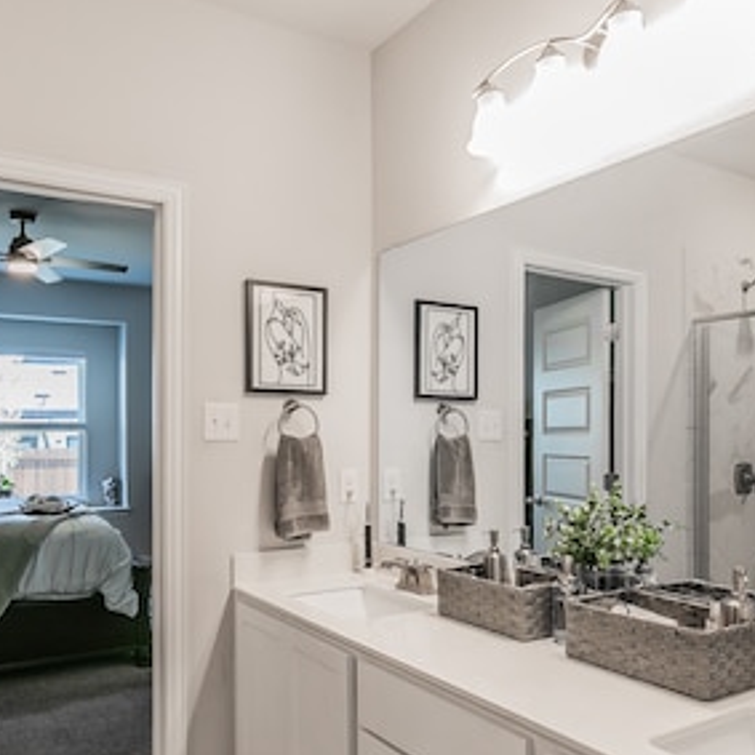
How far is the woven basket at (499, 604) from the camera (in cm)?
184.0
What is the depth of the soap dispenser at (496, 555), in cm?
213.5
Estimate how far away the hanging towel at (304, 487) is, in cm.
248.2
